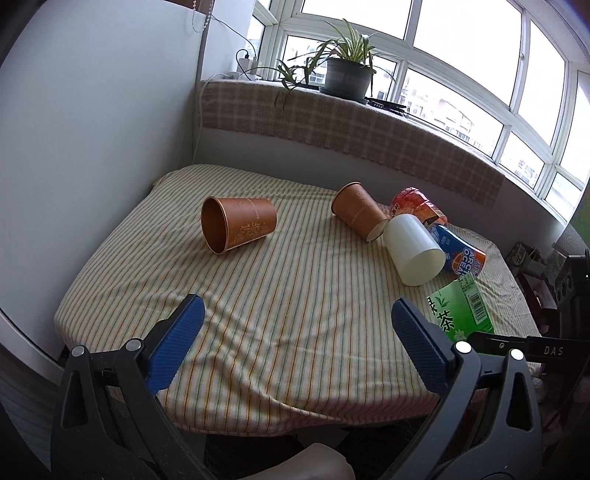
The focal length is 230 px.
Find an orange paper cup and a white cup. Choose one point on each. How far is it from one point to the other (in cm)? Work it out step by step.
Orange paper cup: at (230, 222), depth ≈ 24.4 cm
White cup: at (419, 259), depth ≈ 26.4 cm
Offset in the image plane ≈ 23.7 cm
Depth offset = 26.4 - 24.4 = 2.0 cm
Straight-line distance = √(offset in the image plane² + depth offset²) = √(23.7² + 2.0²) = 23.8 cm
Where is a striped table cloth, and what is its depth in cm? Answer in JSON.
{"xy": [298, 344], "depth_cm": 20.4}
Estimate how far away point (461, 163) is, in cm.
48.4
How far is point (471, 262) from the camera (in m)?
0.296
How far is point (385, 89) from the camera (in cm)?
101.8
